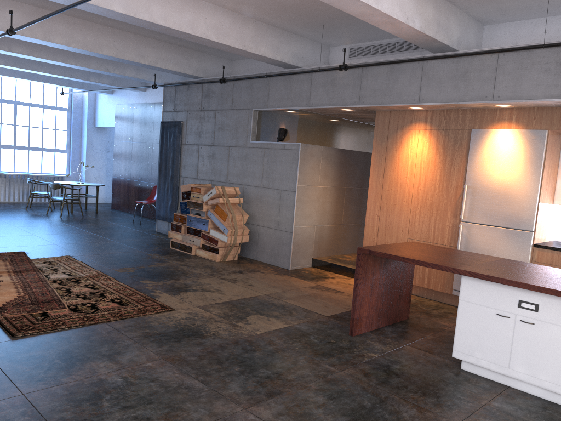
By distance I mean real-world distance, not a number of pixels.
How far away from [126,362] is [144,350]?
0.29m

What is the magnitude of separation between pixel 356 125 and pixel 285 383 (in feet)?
21.0

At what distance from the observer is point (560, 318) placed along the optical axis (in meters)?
3.89

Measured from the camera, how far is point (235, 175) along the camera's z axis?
920 centimetres

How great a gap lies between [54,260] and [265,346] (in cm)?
443

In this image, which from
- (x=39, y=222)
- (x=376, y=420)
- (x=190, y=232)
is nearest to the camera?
(x=376, y=420)

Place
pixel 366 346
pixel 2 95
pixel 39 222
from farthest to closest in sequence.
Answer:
pixel 2 95 → pixel 39 222 → pixel 366 346

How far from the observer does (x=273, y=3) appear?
6.74 meters

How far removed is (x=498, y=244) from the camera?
625 centimetres

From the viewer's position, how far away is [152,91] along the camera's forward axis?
43.4 feet

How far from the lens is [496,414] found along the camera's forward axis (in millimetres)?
3698

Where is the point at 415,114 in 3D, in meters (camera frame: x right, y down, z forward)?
(1.67, -1.56, 7.10)

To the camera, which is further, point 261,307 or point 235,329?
point 261,307

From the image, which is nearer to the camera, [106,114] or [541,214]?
[541,214]

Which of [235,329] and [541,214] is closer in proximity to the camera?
[235,329]

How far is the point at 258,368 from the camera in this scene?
4.17 m

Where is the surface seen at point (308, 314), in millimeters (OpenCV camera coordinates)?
(92, 1124, 5818)

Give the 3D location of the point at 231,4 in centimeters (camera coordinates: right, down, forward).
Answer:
(-100, -309, 692)

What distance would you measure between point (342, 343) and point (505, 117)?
3622mm

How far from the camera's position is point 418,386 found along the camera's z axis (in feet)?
13.4

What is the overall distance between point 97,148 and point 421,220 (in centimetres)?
1241

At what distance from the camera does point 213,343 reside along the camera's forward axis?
15.2ft

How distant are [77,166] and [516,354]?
15.2 meters
